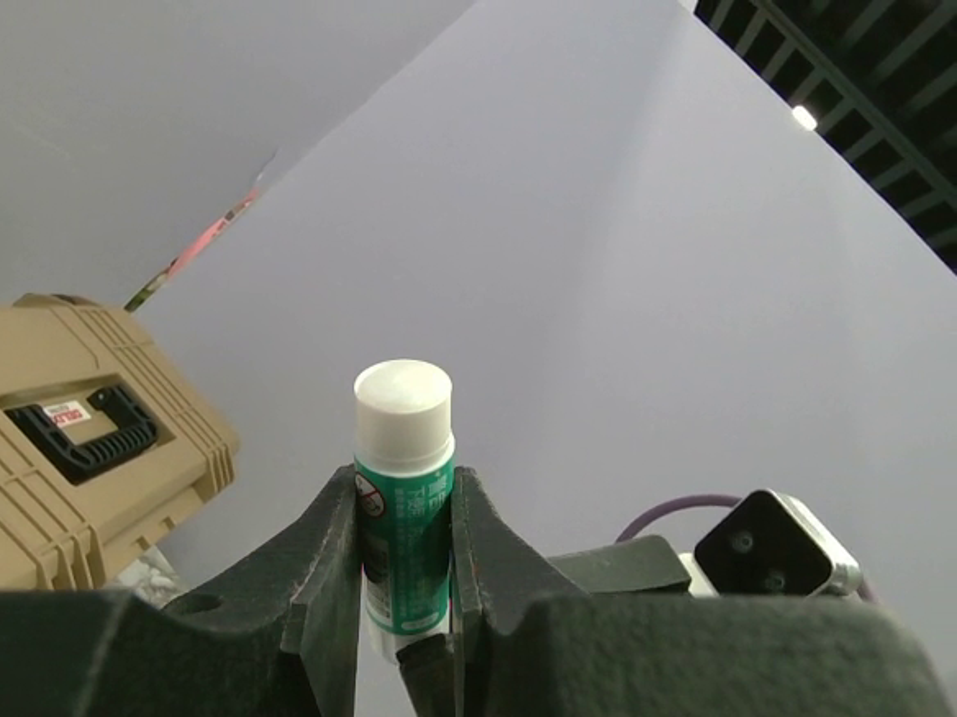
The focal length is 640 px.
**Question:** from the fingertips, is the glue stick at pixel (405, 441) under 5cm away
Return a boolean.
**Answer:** True

